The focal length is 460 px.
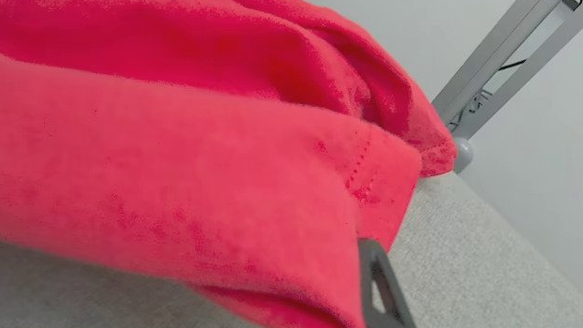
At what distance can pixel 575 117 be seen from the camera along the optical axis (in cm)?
47.4

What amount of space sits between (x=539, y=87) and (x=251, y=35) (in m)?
0.42

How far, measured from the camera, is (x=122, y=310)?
0.497 feet

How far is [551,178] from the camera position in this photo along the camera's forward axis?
51.5 centimetres

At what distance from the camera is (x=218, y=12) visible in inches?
6.56

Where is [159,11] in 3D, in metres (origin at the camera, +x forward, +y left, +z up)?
(0.159, 0.043, 0.050)

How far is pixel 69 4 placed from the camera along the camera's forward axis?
15.0 centimetres

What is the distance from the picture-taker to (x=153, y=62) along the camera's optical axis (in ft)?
0.55

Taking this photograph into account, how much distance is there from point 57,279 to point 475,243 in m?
0.23

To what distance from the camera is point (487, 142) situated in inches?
21.44

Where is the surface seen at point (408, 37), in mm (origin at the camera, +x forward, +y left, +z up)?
(543, -138, 149)

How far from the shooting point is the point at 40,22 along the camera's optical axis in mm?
150

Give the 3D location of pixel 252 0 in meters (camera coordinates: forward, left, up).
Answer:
(0.204, 0.017, 0.070)

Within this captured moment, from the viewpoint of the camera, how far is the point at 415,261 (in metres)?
0.24

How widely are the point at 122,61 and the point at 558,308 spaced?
28.6 centimetres
